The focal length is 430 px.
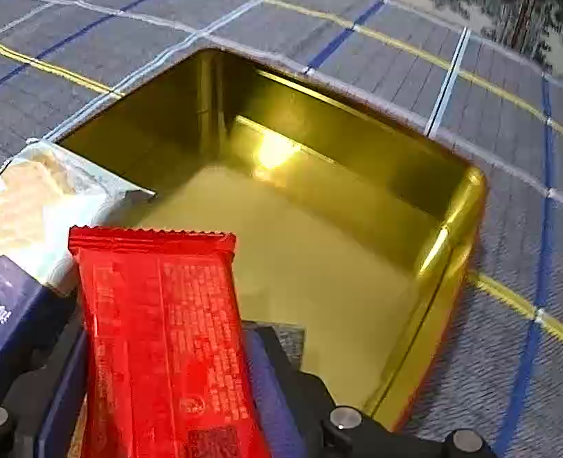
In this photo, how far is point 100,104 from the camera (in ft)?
0.88

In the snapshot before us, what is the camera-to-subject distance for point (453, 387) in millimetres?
177

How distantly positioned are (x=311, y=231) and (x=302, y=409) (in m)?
0.14

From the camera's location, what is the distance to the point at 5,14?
365 mm

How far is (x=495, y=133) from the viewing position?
0.992 feet

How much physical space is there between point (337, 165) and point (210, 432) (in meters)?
0.18

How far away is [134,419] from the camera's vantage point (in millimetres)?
90

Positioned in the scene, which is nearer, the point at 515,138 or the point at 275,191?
the point at 275,191

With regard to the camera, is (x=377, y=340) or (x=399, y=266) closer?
(x=377, y=340)

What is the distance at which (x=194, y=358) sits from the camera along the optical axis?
105 mm

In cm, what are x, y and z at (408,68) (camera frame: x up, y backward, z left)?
(13.4, -34.2, -11.7)

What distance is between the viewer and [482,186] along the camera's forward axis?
0.613ft

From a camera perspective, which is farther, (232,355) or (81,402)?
(232,355)

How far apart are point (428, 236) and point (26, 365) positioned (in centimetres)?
20.3

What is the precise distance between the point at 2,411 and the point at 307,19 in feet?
1.33

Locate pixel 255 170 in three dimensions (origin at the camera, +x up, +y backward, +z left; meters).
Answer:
(0.033, -0.242, 0.015)

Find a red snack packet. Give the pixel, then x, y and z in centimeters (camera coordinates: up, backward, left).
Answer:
(175, 380), at (-3.8, -9.9, 2.5)

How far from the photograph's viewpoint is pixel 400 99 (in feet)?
1.01
